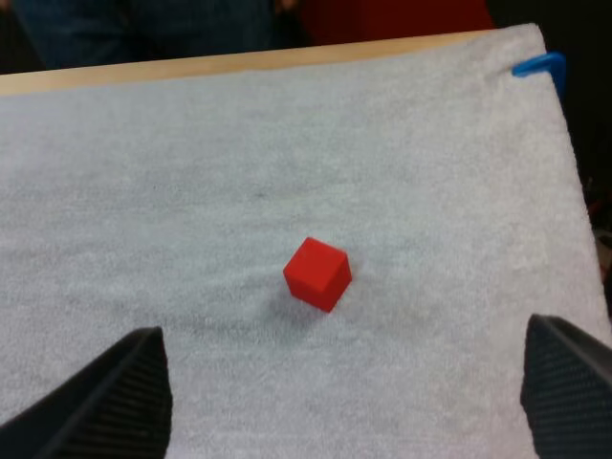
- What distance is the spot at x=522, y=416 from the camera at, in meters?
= 0.414
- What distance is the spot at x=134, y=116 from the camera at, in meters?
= 0.663
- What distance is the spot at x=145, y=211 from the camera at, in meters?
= 0.579
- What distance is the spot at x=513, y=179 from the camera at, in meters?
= 0.534
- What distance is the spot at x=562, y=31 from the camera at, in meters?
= 0.961
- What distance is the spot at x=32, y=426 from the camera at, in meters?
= 0.076
